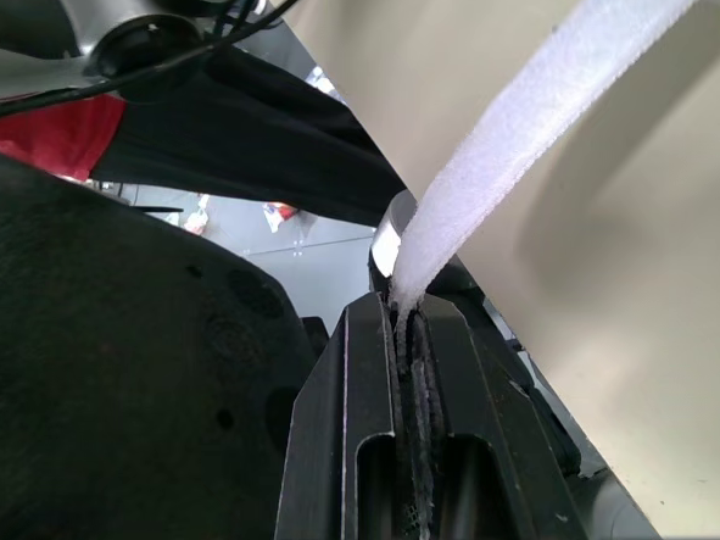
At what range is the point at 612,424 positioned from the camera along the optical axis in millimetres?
128

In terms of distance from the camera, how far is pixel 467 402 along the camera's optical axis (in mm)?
65

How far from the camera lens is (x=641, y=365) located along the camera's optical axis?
0.12 m

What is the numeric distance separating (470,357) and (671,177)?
0.09 metres

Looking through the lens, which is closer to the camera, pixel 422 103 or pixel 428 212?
pixel 428 212

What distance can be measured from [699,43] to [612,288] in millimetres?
64

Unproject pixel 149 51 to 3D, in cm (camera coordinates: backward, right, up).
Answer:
(-26.1, -11.7, 12.1)

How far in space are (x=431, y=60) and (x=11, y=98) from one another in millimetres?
220

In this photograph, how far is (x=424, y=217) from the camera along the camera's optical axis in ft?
0.27

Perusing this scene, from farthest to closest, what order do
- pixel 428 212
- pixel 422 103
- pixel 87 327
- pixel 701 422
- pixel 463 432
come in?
1. pixel 422 103
2. pixel 87 327
3. pixel 701 422
4. pixel 428 212
5. pixel 463 432

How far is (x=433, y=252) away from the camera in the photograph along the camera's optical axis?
80mm

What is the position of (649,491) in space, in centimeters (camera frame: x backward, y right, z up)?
(-11.9, 7.4, -5.6)

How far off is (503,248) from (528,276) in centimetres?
1.4

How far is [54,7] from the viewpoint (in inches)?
9.50

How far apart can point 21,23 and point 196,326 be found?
177mm

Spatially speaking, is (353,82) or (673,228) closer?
(673,228)

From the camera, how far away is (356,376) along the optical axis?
0.07 meters

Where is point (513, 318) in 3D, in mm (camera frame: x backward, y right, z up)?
(-157, 51, -16)

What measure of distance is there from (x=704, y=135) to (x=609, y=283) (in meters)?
0.04

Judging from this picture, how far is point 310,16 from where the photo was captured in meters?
0.30

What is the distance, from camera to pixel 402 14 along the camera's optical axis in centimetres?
22.0

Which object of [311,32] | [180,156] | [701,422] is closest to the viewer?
[701,422]

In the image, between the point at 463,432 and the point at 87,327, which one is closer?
the point at 463,432
